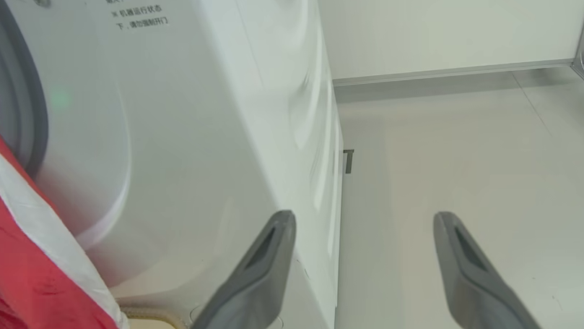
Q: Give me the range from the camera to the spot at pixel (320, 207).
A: 44.0 centimetres
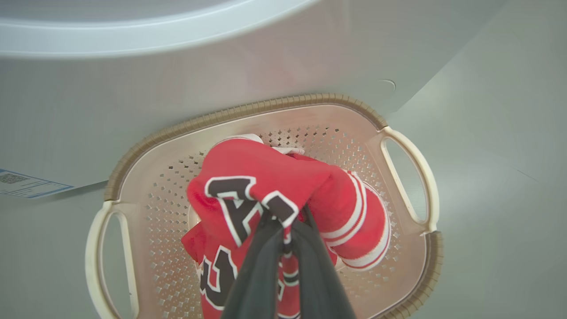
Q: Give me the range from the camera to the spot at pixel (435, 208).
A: 18.3 centimetres
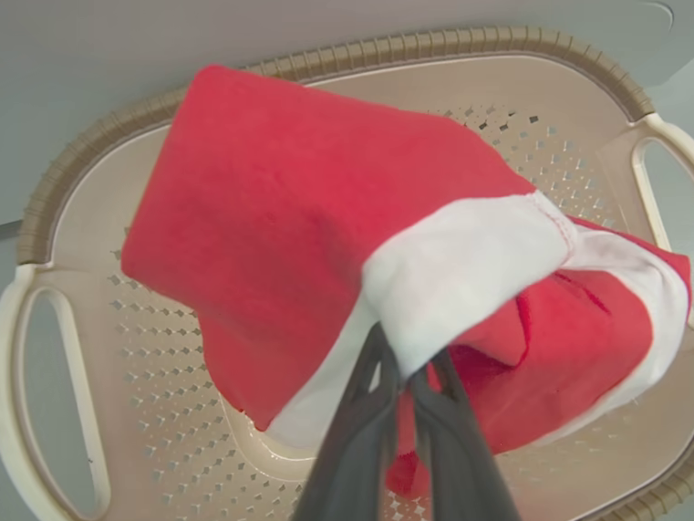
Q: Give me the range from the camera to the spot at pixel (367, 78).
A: 19.3 centimetres
